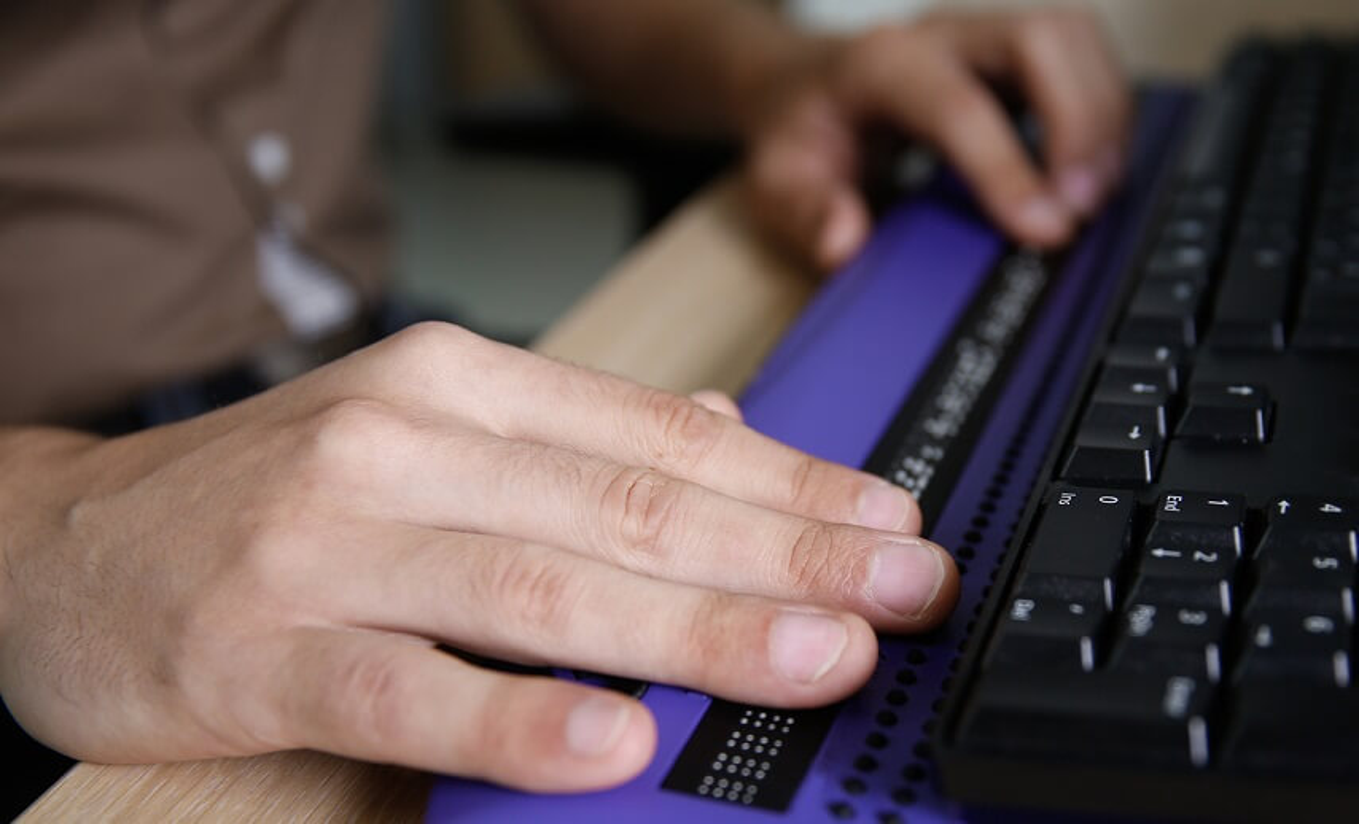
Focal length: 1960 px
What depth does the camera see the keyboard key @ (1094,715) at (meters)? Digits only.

0.274

